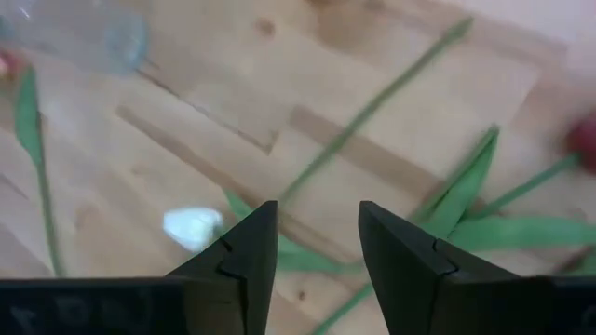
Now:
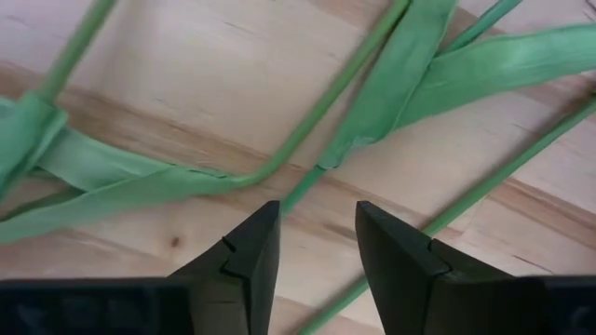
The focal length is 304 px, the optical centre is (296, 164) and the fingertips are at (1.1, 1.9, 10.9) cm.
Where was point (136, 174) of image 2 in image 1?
[294, 252]
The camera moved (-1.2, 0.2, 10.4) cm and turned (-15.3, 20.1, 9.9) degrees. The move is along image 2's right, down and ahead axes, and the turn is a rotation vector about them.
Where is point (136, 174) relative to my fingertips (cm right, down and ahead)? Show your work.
Match in image 1: (294, 252)
Lens distortion: small
Corrected for the turn = (294, 252) rotated by (15.3, -20.1, -9.9) degrees = (194, 179)
Parallax in x = 194 - 136 = 58 px
Pixels from centre = 194 - 296 = -102 px
Depth = (focal length * move right - pixels from centre * move ahead) / parallax = (304 * (-1.2) - (-102) * 10.4) / 58 = (-364.8 - (-1060.8)) / 58 = 696 / 58 = 12.0 cm
Right of the camera = (x - centre x) * depth / focal length = (136 - 296) * 12.0 / 304 = -6.3 cm
Down from the camera = (y - centre y) * depth / focal length = (174 - 164) * 12.0 / 304 = 0.4 cm
From the fingertips = (right, down, depth) - fingertips = (-6.3, 0.4, 12.0) - (1.1, 1.9, 10.9) = (-7.4, -1.5, 1.1) cm
Would the fingertips close on that exact spot? no
